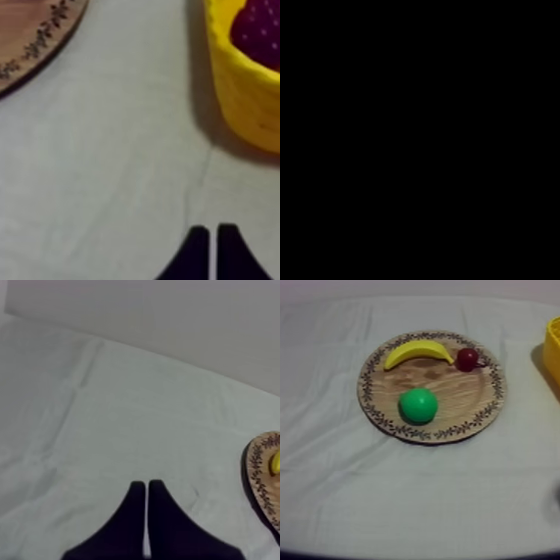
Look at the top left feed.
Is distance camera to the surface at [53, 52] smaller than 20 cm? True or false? False.
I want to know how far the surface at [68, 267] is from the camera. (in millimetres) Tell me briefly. The distance from the camera to the surface at [68, 267] is 256 mm.
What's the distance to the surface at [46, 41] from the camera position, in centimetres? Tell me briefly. The surface at [46, 41] appears at a camera distance of 33.6 cm.
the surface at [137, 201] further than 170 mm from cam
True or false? True.
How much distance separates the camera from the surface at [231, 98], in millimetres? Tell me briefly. From where the picture was taken, the surface at [231, 98] is about 255 mm away.
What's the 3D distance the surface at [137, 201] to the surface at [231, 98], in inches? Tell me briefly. The surface at [137, 201] and the surface at [231, 98] sit about 3.8 in from each other.
